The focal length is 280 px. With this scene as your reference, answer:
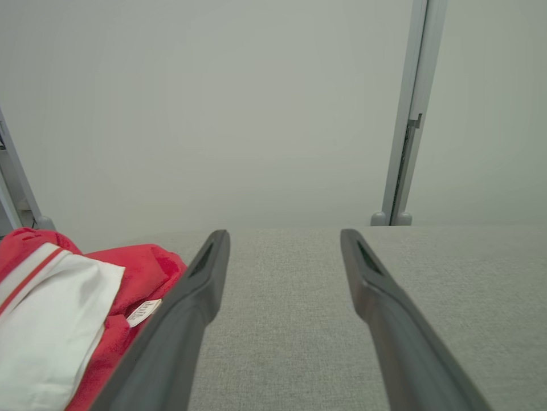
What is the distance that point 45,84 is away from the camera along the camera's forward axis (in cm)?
68.0

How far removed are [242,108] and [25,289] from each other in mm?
577

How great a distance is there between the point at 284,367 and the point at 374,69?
645 mm

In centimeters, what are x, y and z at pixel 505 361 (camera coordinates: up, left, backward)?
(-12.9, -19.3, -20.8)

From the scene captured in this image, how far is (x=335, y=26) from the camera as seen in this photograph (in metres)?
0.606

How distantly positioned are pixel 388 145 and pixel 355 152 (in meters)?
0.086

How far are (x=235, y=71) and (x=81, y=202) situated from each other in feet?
1.832

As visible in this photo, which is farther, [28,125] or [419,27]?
[28,125]

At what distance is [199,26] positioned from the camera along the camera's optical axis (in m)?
0.620

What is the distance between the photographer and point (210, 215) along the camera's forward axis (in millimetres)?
806

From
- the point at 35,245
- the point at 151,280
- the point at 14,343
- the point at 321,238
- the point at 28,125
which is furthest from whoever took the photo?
the point at 28,125

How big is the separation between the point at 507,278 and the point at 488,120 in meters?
0.527

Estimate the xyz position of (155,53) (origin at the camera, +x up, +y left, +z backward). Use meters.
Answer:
(0.338, 0.262, -0.645)

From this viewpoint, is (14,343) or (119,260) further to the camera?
(119,260)

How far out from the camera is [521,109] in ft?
2.098

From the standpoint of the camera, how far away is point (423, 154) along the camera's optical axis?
703 millimetres

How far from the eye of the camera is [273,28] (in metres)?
0.615

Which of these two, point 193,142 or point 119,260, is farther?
point 193,142

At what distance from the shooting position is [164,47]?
0.640 metres

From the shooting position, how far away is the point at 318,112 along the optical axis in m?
0.679

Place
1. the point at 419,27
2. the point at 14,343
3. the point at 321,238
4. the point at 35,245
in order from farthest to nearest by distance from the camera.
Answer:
the point at 419,27
the point at 321,238
the point at 35,245
the point at 14,343

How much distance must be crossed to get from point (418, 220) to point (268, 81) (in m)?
0.554

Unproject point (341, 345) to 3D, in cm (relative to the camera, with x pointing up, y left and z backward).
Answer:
(-12.3, -6.0, -23.6)
